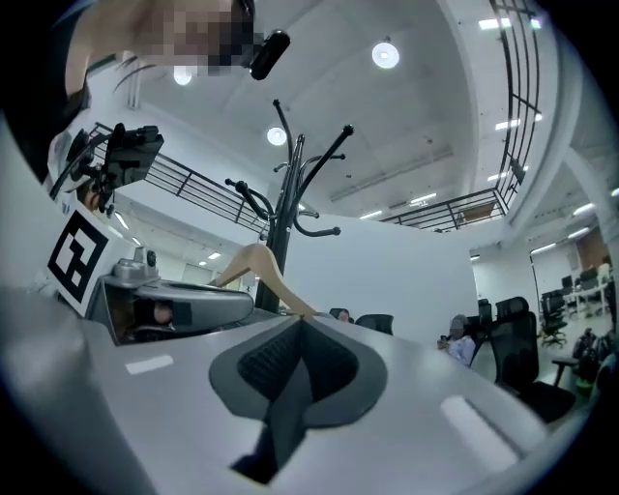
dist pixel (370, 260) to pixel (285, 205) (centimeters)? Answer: About 241 centimetres.
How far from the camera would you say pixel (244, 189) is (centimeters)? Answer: About 23 centimetres.
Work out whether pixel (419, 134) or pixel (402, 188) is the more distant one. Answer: Pixel (402, 188).
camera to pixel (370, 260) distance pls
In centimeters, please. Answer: About 242 centimetres.
